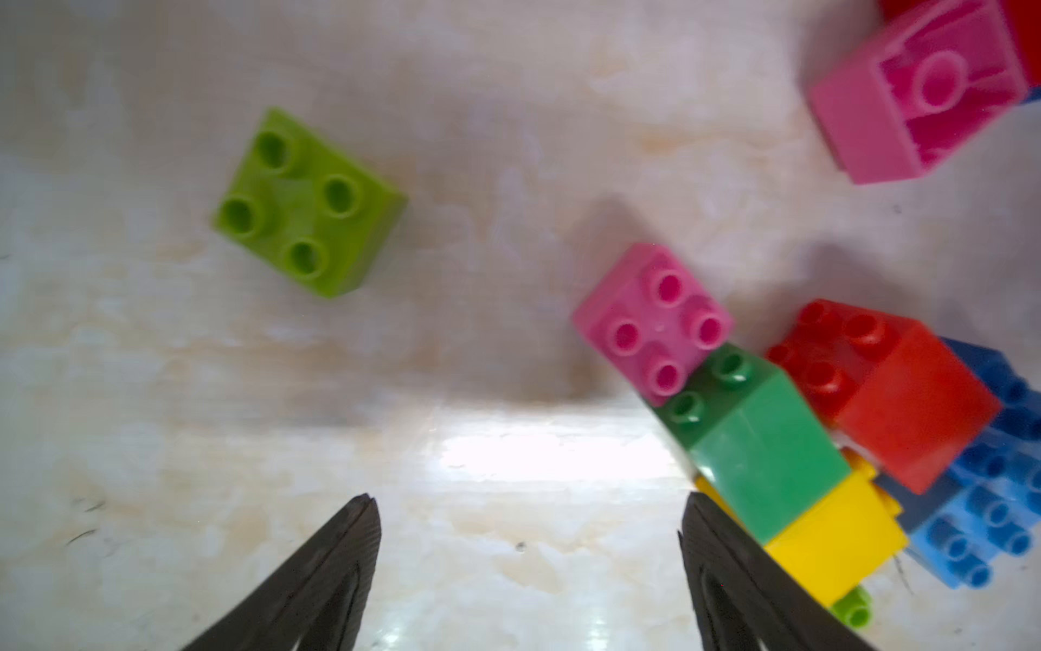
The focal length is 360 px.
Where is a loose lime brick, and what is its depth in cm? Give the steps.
Pixel: (307, 203)
Edge pixels: (270, 264), (342, 153)
Size in pixels = √((342 − 270)² + (264 − 153)²) = 132 px
True size ≈ 3.1 cm
Distance = focal length × true size ÷ size in pixels = 360 × 3.1 ÷ 132 = 8.5 cm
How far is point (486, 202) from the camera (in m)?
0.11
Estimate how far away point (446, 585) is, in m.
0.13
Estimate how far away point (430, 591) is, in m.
0.13
